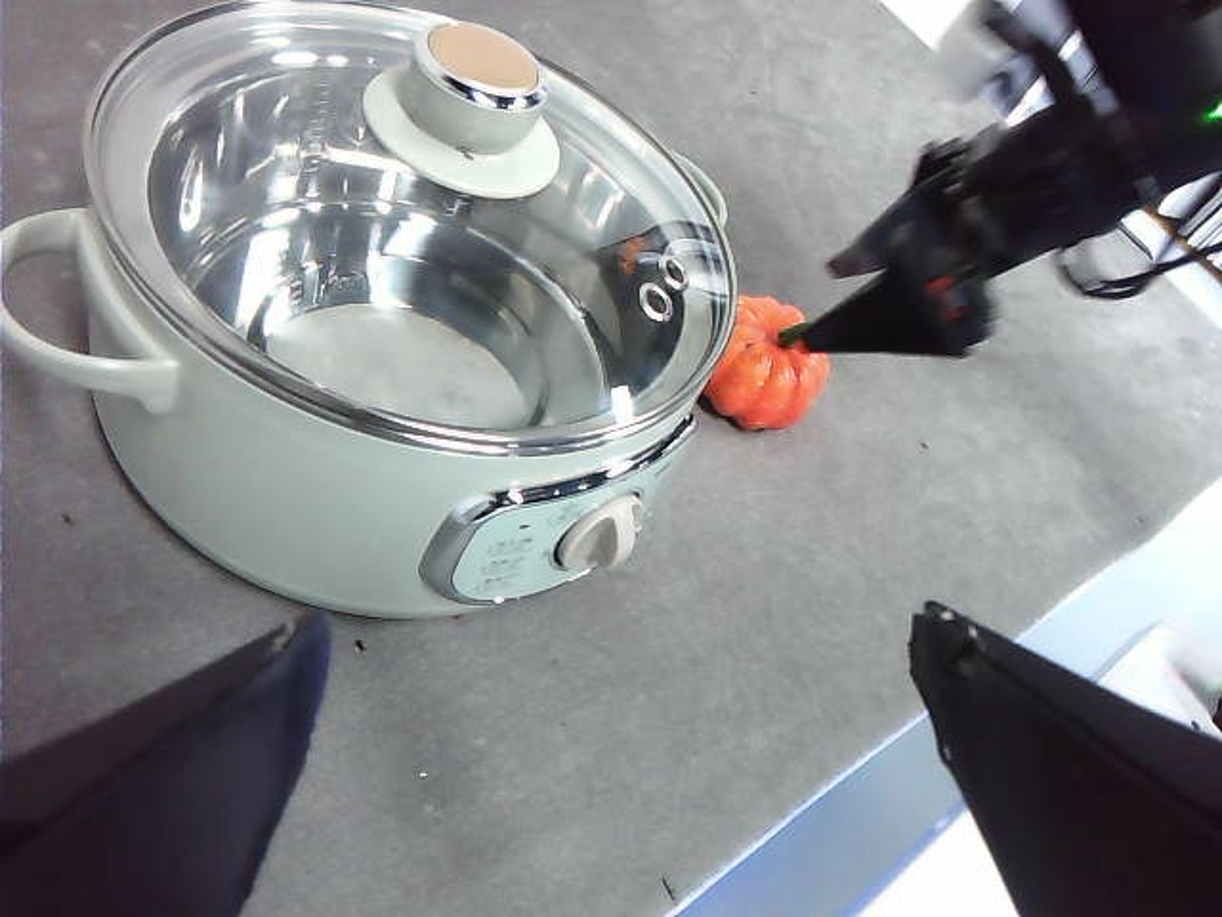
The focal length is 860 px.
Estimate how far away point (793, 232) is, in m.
0.678
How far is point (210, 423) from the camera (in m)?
0.280
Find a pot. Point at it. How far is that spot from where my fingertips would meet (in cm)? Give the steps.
Where the fingertips would meet: pixel (624, 634), depth ≈ 13.3 cm
Pot: pixel (365, 325), depth ≈ 44.8 cm
Forward = object depth - fingertip depth = 44.8 - 13.3 = 31.5 cm
Right of the fingertips ≈ -13.4 cm
Down from the fingertips ≈ -9.6 cm
Total distance = √(forward² + right² + down²) = √(31.5² + (-13.4)² + (-9.6)²) = 35.6 cm
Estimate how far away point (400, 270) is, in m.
0.449
